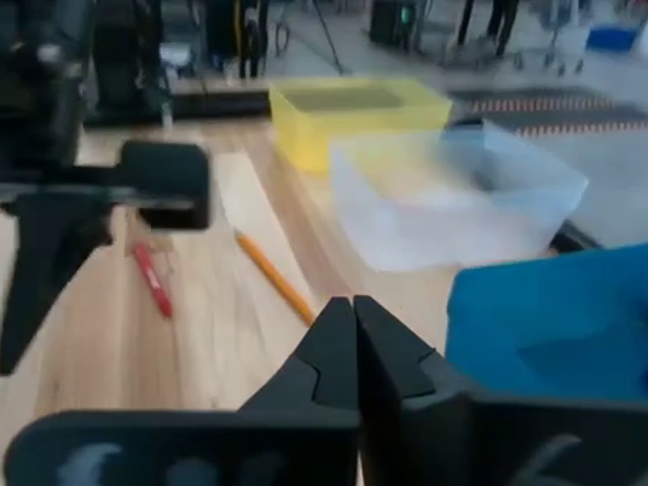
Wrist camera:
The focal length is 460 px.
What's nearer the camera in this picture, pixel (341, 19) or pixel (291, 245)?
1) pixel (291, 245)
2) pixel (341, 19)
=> 1
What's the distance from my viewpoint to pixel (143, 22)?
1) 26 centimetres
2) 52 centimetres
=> 2
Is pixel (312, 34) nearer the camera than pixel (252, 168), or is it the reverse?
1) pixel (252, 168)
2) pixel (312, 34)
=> 1
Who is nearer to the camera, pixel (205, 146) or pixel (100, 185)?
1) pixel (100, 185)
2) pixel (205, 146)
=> 1
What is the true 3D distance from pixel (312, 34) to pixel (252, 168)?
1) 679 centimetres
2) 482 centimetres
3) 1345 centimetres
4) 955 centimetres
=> 2
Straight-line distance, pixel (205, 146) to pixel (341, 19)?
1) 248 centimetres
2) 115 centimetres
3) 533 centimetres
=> 3
